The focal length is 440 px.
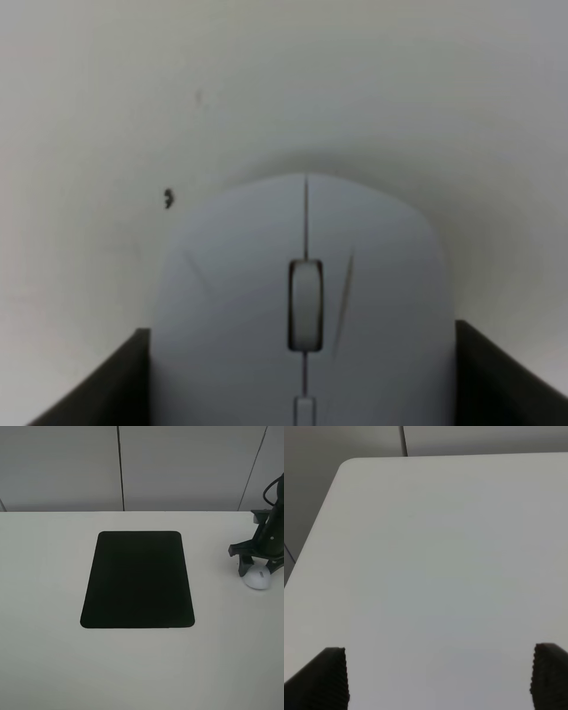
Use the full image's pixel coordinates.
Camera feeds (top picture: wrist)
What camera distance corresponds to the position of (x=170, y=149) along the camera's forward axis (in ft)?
0.309

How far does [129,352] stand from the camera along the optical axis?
97 millimetres

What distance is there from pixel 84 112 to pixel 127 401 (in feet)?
0.193

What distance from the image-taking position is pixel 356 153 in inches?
3.70

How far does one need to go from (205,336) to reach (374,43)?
66 millimetres

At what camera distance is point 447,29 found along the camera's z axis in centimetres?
8.9

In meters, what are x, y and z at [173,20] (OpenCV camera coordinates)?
(-0.022, -0.035, 0.087)

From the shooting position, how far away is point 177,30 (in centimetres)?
8.8

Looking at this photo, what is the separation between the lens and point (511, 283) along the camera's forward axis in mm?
104

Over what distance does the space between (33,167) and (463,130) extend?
9.2 cm

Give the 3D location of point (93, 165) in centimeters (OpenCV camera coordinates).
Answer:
(-4.1, -0.7, 9.5)

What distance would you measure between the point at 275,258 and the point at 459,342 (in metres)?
0.046

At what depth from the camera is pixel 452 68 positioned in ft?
0.298

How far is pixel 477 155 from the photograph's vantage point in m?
0.095

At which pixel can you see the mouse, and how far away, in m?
(302,303), 0.083 m
